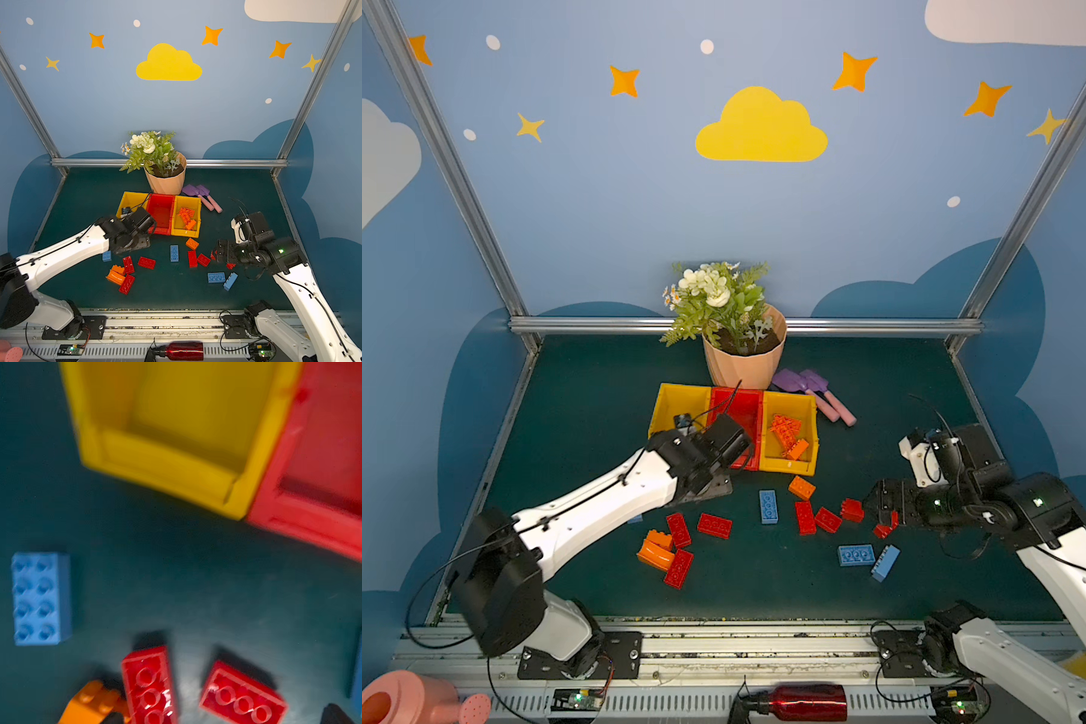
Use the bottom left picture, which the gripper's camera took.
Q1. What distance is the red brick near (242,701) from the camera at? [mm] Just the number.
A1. 188

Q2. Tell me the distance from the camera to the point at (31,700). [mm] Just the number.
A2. 224

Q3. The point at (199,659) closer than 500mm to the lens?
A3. Yes

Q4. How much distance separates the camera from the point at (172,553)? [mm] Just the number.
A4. 219

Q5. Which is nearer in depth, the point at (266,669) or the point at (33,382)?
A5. point at (266,669)

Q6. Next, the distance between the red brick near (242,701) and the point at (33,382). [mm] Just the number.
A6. 295

